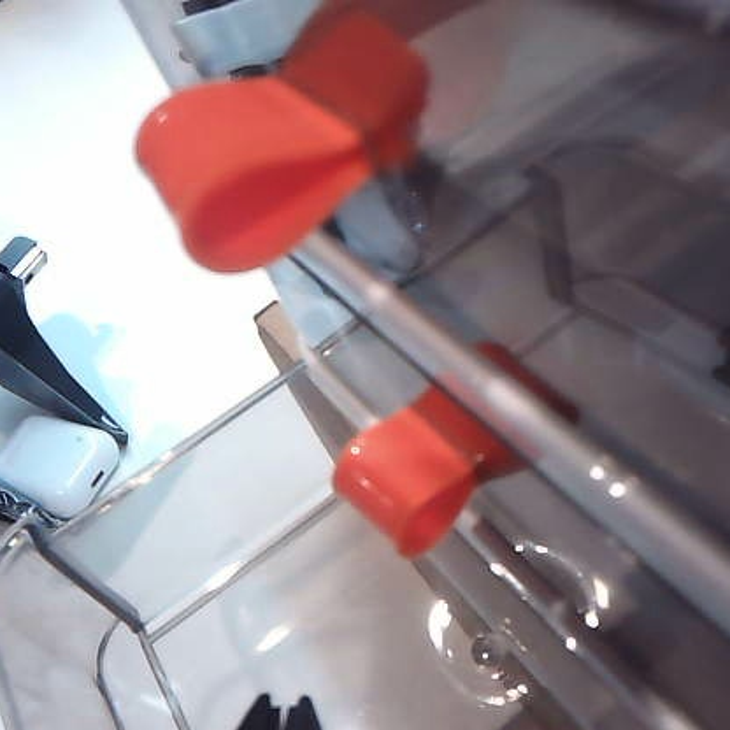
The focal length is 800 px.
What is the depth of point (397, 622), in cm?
27.8
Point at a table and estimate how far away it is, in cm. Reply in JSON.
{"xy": [53, 229], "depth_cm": 50.8}
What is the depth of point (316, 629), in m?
0.286
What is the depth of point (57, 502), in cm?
33.8
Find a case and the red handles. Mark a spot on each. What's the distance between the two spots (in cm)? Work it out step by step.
Case: pixel (53, 467), depth ~ 34.4 cm
Red handles: pixel (402, 467), depth ~ 9.7 cm
Offset in the image plane ~ 13.8 cm
Depth offset = 34.4 - 9.7 = 24.7 cm
Distance = sqrt(offset in the image plane**2 + depth offset**2) = sqrt(13.8**2 + 24.7**2) = 28.3 cm
